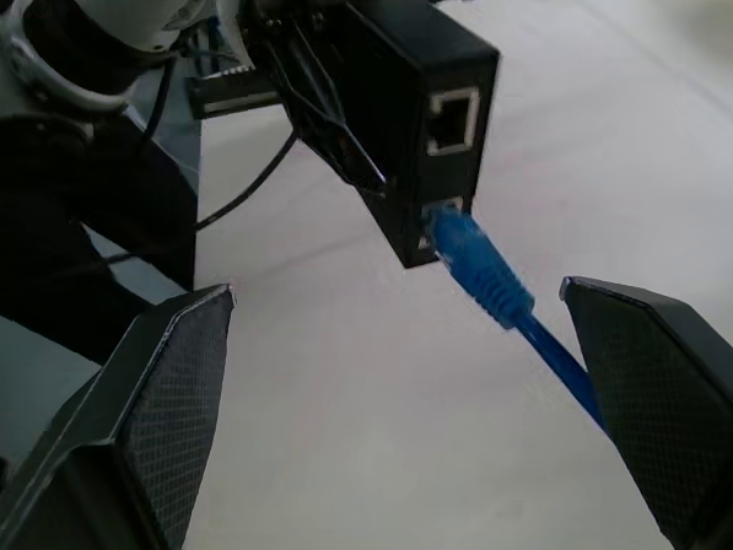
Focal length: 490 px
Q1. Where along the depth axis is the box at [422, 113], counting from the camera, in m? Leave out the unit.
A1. 0.103

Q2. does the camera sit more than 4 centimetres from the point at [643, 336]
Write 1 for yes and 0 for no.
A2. 1

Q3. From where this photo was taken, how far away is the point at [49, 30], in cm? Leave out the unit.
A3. 20.2

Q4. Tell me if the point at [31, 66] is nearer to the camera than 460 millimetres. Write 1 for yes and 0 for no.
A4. 1

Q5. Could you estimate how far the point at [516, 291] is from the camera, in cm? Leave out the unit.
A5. 10.9

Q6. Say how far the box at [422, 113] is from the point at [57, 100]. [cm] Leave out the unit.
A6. 20.1

